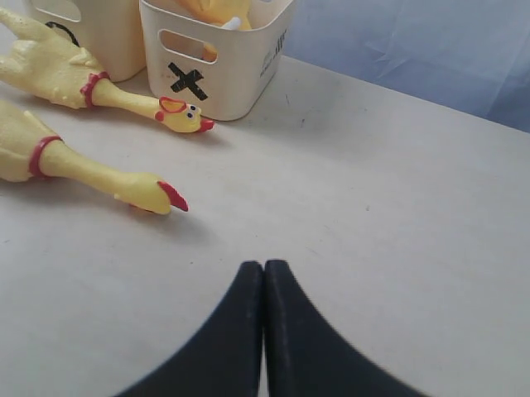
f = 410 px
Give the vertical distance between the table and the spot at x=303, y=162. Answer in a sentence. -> It's 0.0 centimeters up.
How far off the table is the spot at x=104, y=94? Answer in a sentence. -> It's 3.8 centimeters up.
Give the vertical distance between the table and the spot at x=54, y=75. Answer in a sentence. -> It's 4.9 centimeters up.
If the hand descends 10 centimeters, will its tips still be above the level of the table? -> Yes.
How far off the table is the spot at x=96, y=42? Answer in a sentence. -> It's 7.1 centimeters up.
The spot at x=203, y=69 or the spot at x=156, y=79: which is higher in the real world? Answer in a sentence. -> It's the spot at x=203, y=69.
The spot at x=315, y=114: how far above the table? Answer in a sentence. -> Its height is 0.0 centimeters.
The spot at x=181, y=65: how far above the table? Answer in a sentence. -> It's 7.8 centimeters up.
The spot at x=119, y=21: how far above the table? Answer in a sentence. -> Its height is 10.1 centimeters.
